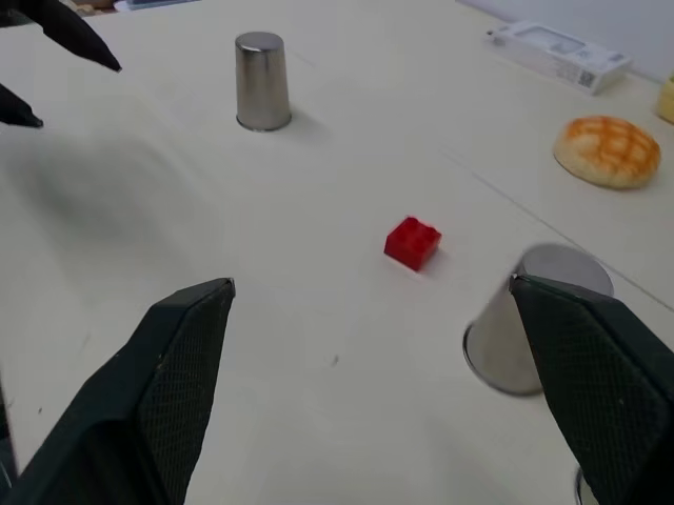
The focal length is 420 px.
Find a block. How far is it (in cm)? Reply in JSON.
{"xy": [413, 242], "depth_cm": 30.3}
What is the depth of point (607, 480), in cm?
6.8
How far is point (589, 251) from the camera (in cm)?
33.3
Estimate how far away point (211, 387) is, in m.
0.084
